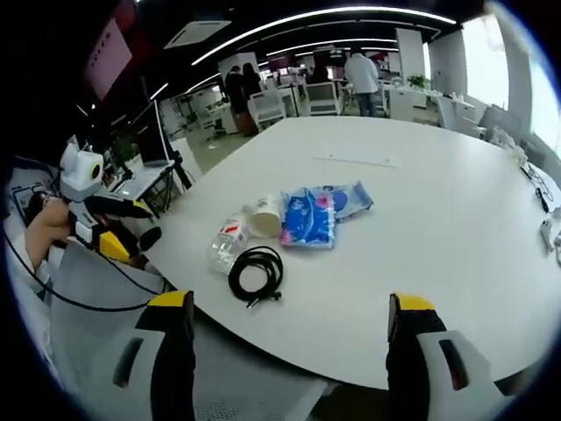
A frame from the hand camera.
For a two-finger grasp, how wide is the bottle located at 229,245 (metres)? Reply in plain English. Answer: Best guess: 0.062 m.
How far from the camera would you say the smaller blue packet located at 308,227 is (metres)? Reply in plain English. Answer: Around 0.358 m.
